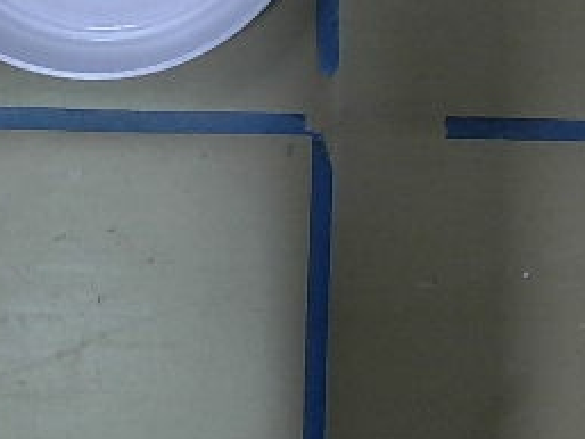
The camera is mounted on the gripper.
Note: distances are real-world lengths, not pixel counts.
straight-line distance the spot at pixel (351, 155) to the spot at pixel (130, 123) ... 10.2 cm
the spot at pixel (12, 39) z-depth ... 45.5 cm
depth reading for the spot at pixel (130, 123) ... 47.9 cm
distance camera to the spot at pixel (454, 244) ... 49.2 cm
the spot at pixel (60, 164) distance from the spot at pixel (454, 244) ... 18.5 cm
